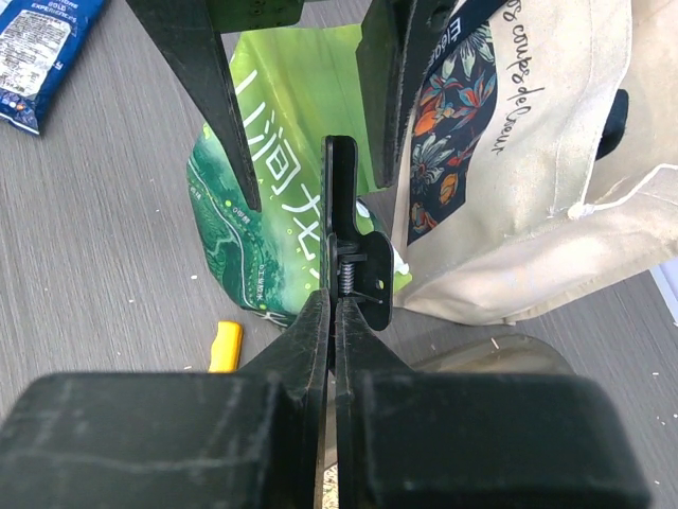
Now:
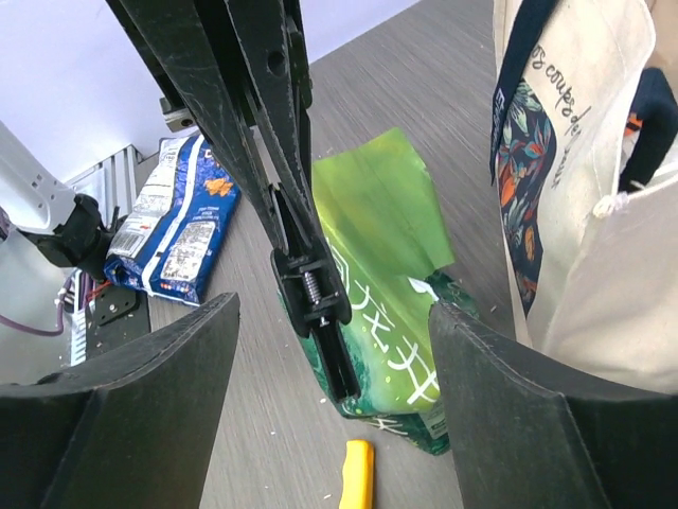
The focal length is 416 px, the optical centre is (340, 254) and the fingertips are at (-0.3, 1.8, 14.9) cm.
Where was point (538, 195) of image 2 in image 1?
[471, 149]
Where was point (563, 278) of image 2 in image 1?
[480, 237]
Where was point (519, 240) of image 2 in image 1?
[434, 179]
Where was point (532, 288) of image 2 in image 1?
[429, 224]
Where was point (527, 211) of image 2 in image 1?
[451, 157]
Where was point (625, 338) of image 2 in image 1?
[485, 282]
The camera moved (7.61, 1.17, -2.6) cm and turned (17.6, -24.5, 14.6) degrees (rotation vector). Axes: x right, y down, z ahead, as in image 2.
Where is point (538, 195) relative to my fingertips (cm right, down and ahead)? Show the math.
Same point in image 1: (471, 149)
Lens distortion: small
Corrected for the turn = (471, 149) rotated by (-17.6, 24.5, -14.6) degrees = (675, 208)
Shift in x = 675 − 538 = 137 px
Pixels from centre = 675 − 340 = 335 px
Depth = (focal length × move right − pixels from centre × move ahead) / shift = (416 × 7.61 − 335 × (-2.6)) / 137 = (3165.76 − (-871)) / 137 = 4036.76 / 137 = 29.5 cm
Right of the camera ≈ 14.2 cm
Down from the camera ≈ -4.2 cm
Offset = (right, down, depth) − fingertips = (14.2, -4.2, 29.5) − (-0.3, 1.8, 14.9) = (14.5, -6.0, 14.6) cm
Would the fingertips close on that exact spot? no
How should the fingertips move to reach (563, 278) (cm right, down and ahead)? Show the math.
Same point in image 1: (480, 237)
Lens distortion: small
Corrected for the turn = (480, 237) rotated by (-17.6, 24.5, -14.6) degrees = (742, 307)
Shift in x = 742 − 563 = 179 px
Pixels from centre = 742 − 340 = 402 px
Depth = (focal length × move right − pixels from centre × move ahead) / shift = (416 × 7.61 − 402 × (-2.6)) / 179 = (3165.76 − (-1045.2)) / 179 = 4210.96 / 179 = 23.5 cm
Right of the camera = (x − centre x) × depth / focal length = (563 − 340) × 23.5 / 416 = 12.6 cm
Down from the camera = (y − centre y) × depth / focal length = (278 − 254) × 23.5 / 416 = 1.4 cm
Offset = (right, down, depth) − fingertips = (12.6, 1.4, 23.5) − (-0.3, 1.8, 14.9) = (12.9, -0.4, 8.6) cm
Would the fingertips close on that exact spot? no
